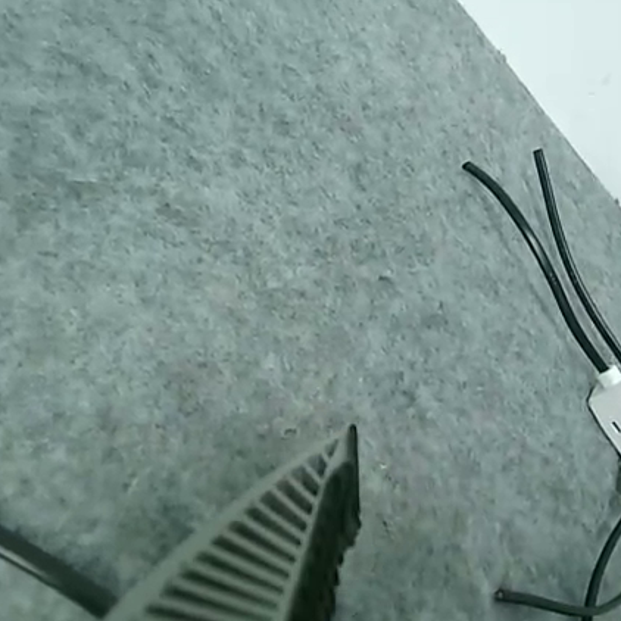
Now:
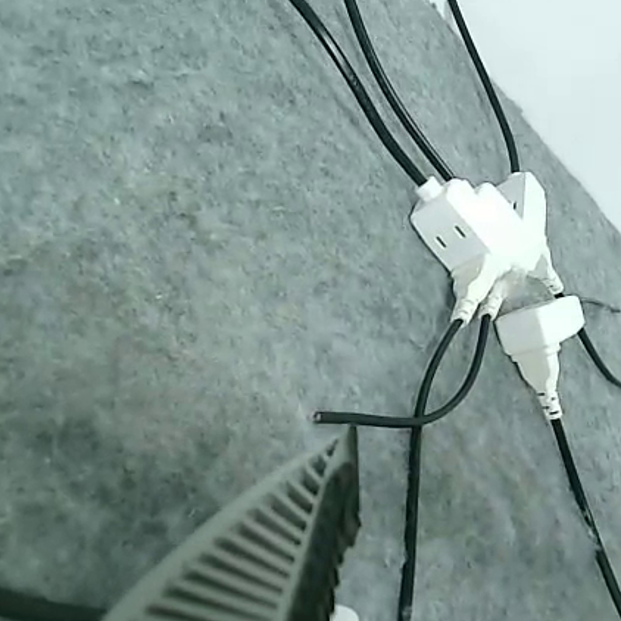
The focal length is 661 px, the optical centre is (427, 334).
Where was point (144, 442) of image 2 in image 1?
[358, 602]
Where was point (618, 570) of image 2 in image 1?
out of view
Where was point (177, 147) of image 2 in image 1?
[406, 333]
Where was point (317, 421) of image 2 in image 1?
[498, 599]
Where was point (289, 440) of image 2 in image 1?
[472, 615]
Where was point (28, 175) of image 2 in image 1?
[302, 356]
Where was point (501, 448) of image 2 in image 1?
out of view
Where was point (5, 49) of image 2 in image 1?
[296, 252]
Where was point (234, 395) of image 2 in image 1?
[431, 564]
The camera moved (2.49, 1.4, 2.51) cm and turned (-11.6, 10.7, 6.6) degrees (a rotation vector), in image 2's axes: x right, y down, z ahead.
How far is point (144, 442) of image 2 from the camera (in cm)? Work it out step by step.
Same point in image 1: (358, 602)
Lens distortion: small
Without the rotation = (358, 602) rotated by (11.6, -10.7, -6.6) degrees = (261, 475)
Shift in x = 261 − 144 = 117 px
Pixels from centre = 261 − 427 = -166 px
Depth = (focal length × move right − pixels from centre × move ahead) / shift = (661 × 2.49 − (-166) × 2.51) / 117 = (1645.89 − (-416.66)) / 117 = 2062.55 / 117 = 17.6 cm
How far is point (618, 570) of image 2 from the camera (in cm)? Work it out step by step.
Same point in image 1: out of view, so can't triangulate
Depth ≈ 35.8 cm
